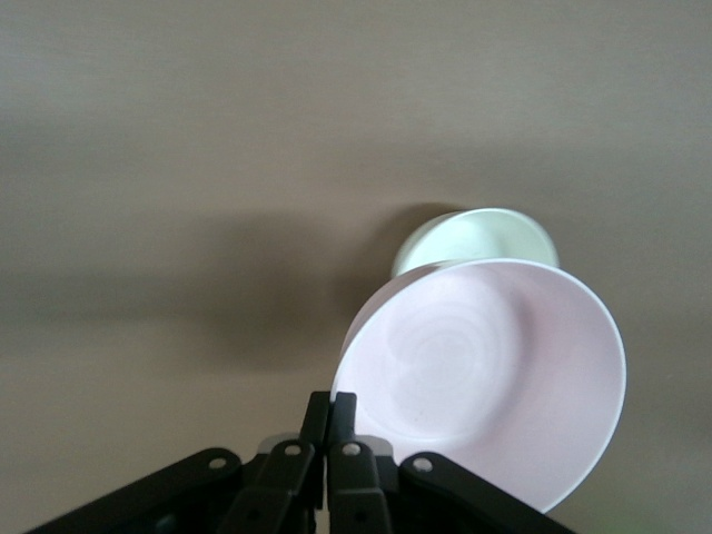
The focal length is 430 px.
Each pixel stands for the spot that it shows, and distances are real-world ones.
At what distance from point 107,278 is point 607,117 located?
367 mm

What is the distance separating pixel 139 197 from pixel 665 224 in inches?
15.63

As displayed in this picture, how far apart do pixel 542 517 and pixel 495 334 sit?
118 millimetres

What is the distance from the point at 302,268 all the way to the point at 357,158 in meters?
0.084

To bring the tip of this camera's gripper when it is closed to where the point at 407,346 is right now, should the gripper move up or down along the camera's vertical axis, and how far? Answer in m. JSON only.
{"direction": "up", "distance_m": 0.027}

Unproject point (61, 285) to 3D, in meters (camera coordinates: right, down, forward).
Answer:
(-0.192, 0.009, 0.275)

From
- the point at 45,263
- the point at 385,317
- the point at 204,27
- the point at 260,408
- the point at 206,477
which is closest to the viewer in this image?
the point at 206,477

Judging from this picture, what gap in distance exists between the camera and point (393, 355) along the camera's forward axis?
0.201m

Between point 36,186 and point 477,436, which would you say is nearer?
point 477,436

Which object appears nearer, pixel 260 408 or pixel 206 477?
pixel 206 477

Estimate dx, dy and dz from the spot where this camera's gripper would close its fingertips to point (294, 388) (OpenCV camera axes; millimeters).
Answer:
(-39, 27, 165)

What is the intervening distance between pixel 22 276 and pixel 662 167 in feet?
1.513

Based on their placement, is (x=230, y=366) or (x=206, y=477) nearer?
(x=206, y=477)

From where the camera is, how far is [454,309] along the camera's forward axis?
200 mm

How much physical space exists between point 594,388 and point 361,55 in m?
0.227

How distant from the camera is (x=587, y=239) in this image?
340 mm

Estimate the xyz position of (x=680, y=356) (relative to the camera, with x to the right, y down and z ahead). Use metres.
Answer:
(0.296, 0.078, 0.394)

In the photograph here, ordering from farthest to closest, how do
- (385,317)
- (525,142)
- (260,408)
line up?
(260,408), (525,142), (385,317)

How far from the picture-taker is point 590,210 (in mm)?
332

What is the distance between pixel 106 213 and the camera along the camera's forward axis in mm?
267

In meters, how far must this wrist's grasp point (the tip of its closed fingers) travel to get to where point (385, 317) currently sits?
0.057

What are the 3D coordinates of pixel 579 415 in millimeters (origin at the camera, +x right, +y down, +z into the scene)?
(94, 61, 183)

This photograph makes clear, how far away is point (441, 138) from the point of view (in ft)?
0.963

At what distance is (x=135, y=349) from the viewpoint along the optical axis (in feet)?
0.974

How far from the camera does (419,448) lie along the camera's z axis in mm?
210

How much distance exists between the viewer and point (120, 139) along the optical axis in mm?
256

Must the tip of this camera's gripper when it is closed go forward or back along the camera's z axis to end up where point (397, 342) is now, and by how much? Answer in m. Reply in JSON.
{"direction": "forward", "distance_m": 0.036}
